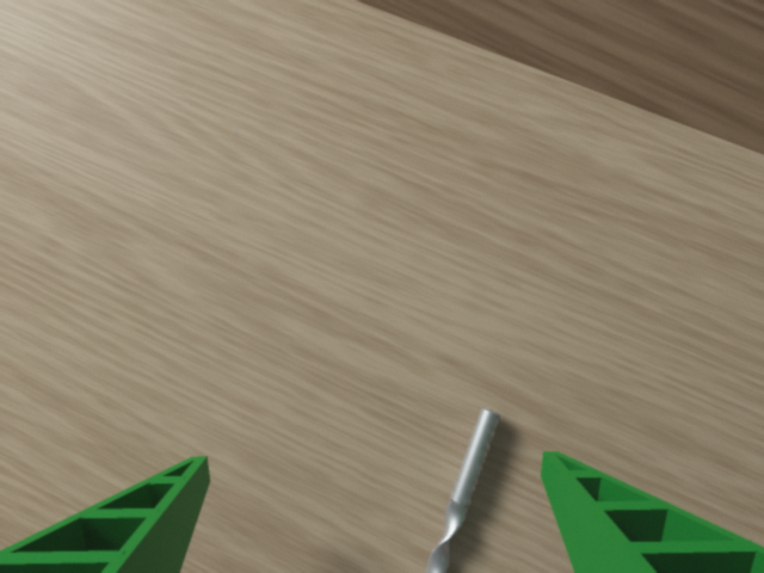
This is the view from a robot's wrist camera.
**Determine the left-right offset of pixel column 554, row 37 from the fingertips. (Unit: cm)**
right: 6.0 cm

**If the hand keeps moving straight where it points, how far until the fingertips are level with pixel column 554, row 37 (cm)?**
roughly 7.6 cm

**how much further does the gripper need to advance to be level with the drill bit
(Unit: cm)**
roughly 0.9 cm

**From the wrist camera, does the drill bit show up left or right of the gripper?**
right

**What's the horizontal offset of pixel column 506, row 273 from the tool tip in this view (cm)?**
right: 4.0 cm

